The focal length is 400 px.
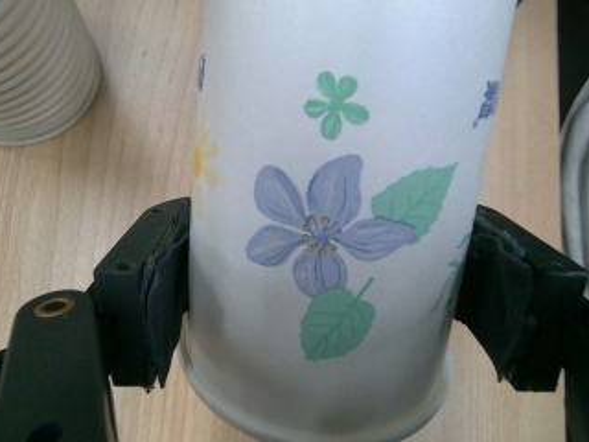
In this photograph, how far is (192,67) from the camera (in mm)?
188

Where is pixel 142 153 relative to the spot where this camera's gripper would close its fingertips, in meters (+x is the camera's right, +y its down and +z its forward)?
(-0.074, -0.037, 0.064)

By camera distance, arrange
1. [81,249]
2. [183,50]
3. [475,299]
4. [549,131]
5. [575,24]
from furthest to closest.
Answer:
[575,24]
[549,131]
[183,50]
[81,249]
[475,299]

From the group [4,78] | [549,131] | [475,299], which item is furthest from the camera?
[549,131]

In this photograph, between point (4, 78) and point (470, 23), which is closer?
point (470, 23)

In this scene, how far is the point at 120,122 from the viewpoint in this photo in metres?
0.177

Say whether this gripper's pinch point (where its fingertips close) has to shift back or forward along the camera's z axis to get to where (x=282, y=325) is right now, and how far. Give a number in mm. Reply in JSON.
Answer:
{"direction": "back", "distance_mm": 51}

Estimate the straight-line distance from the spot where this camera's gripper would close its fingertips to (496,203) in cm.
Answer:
13.5

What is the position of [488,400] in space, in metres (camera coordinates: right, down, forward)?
(0.089, 0.083, 0.187)

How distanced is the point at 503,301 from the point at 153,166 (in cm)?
15.1

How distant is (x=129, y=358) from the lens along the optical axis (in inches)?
2.39

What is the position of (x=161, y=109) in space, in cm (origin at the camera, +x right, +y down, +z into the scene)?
(-6.2, -5.2, 18.1)

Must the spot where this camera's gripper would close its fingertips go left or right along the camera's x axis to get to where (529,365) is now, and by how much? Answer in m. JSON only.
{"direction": "right", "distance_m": 0.033}

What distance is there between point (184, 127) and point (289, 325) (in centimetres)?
14.3

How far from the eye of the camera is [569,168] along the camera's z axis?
0.234 metres

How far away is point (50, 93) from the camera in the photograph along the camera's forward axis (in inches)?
5.80

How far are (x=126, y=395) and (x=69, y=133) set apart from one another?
116 millimetres

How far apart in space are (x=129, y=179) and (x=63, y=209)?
0.030 m

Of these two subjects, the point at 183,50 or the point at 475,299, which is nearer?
the point at 475,299

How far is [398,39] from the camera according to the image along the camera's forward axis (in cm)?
5.0

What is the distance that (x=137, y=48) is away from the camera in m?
0.184

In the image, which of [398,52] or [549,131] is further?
[549,131]

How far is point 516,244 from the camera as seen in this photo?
0.070 m

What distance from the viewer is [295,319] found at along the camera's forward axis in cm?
6.2

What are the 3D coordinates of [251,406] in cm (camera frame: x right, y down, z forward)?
(-0.7, 3.2, 6.8)

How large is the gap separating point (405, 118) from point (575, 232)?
0.218 metres
